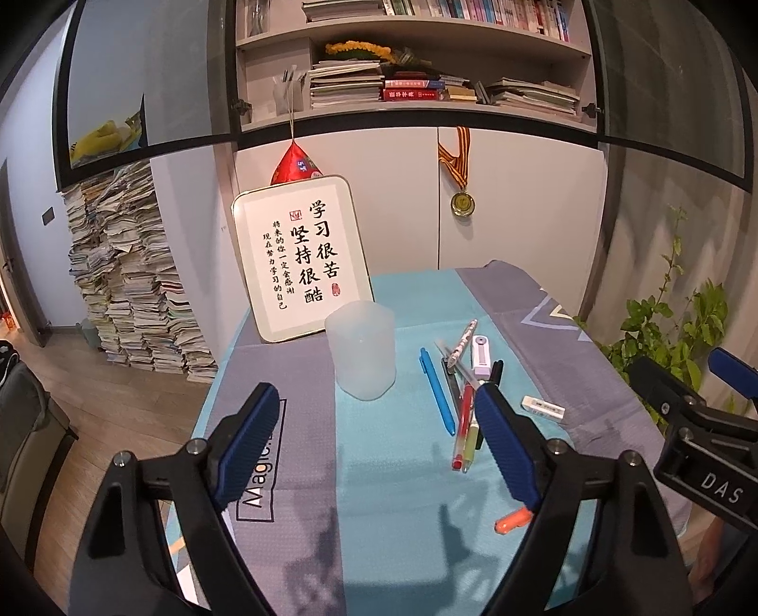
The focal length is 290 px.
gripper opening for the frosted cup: 7 cm
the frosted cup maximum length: 12 cm
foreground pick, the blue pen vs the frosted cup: The frosted cup
